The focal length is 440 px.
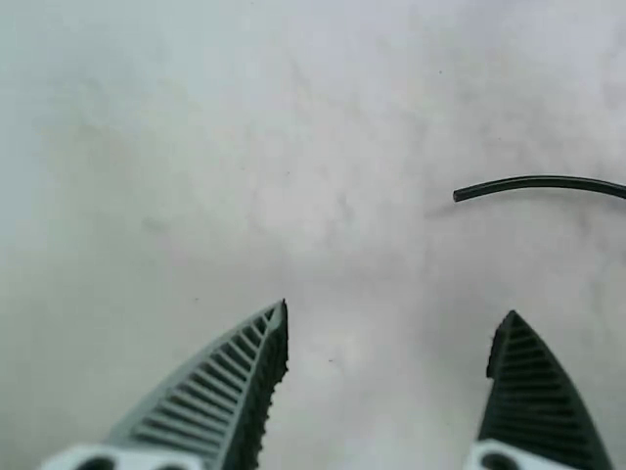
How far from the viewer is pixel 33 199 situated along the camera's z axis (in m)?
0.190

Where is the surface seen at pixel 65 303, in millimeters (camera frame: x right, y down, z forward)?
(-102, 28, 181)

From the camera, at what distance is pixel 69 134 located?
0.631 ft

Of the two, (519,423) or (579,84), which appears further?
(579,84)

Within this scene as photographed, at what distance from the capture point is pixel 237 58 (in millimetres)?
187

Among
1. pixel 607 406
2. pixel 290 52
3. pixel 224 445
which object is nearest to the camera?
pixel 224 445

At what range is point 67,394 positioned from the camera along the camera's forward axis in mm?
176

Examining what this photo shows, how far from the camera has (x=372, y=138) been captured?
175 mm

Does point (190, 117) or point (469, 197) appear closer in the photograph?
point (469, 197)

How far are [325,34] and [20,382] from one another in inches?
7.43

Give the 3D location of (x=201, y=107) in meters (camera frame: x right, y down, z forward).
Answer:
(-0.047, -0.054, 0.186)

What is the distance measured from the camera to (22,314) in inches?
7.21

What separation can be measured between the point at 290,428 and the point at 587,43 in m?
0.184

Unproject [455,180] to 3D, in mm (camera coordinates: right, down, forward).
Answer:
(54, -21, 168)

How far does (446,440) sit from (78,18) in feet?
0.765

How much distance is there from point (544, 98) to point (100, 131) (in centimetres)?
18.1

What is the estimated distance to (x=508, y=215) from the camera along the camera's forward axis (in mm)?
164

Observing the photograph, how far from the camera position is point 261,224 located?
176 mm

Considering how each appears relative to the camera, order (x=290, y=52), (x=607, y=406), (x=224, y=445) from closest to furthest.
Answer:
(x=224, y=445)
(x=607, y=406)
(x=290, y=52)

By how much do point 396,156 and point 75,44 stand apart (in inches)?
5.97

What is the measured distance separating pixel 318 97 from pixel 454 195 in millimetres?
67

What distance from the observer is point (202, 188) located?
0.181 metres

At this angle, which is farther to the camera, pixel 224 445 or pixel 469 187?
pixel 469 187
